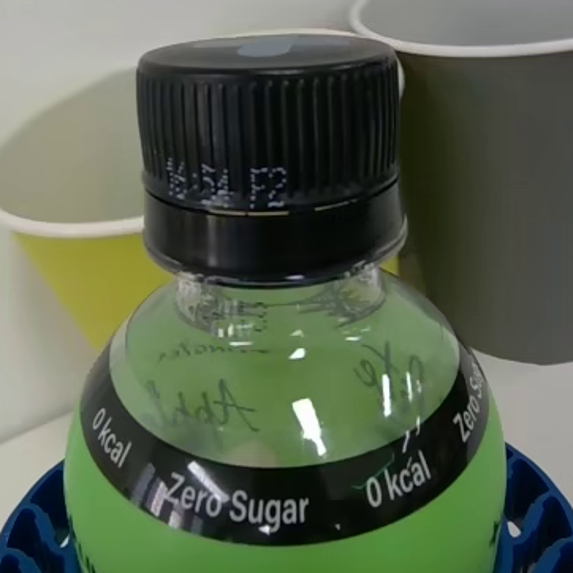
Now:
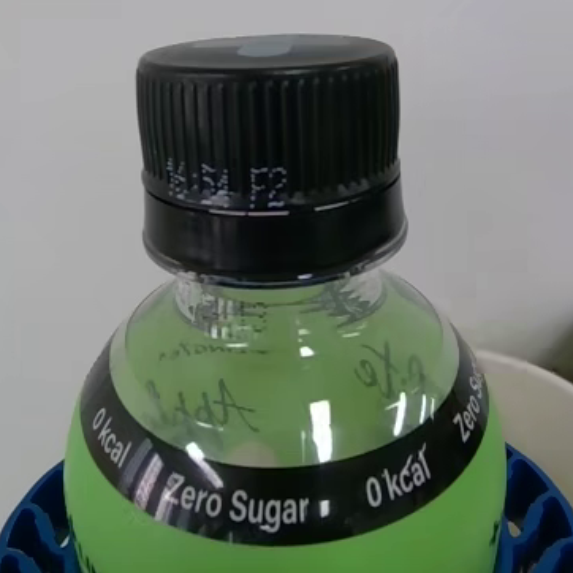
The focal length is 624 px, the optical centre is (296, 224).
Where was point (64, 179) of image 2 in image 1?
out of view
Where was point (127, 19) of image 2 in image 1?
out of view
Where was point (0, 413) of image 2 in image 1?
out of view
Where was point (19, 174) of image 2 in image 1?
out of view
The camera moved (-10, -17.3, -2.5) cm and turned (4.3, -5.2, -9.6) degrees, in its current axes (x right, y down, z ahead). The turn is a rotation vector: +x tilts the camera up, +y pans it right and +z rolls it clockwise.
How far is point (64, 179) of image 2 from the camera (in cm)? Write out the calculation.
In image 1: out of view, so can't triangulate
Depth ≈ 32.7 cm
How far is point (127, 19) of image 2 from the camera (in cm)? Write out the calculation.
In image 1: out of view, so can't triangulate
Depth ≈ 30.1 cm
